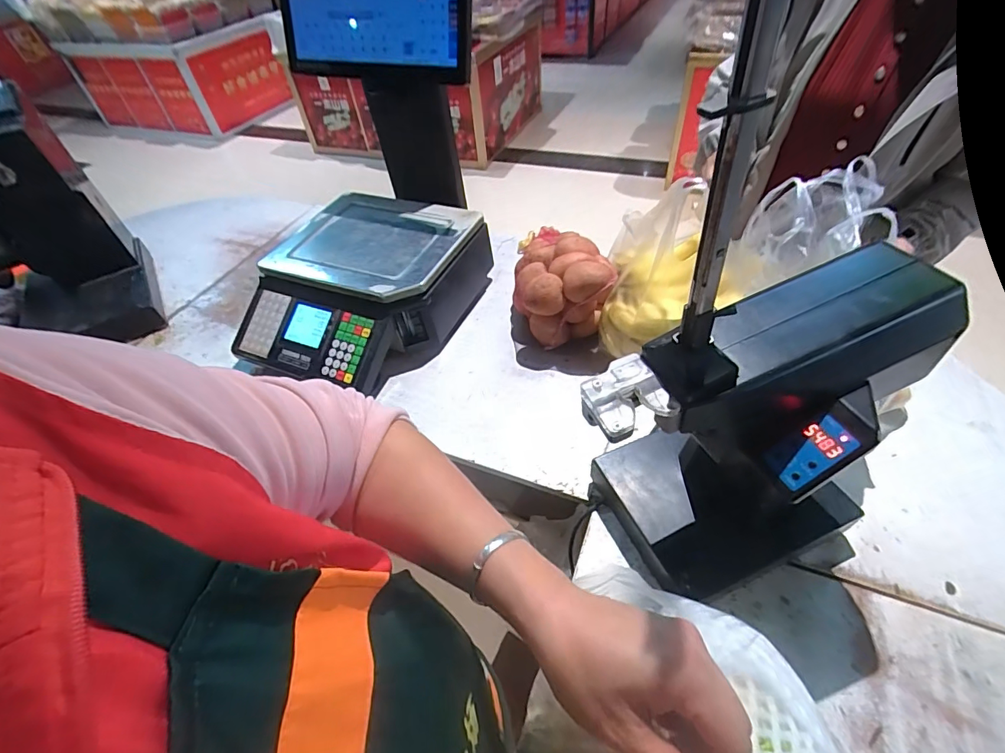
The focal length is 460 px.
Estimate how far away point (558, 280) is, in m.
0.750
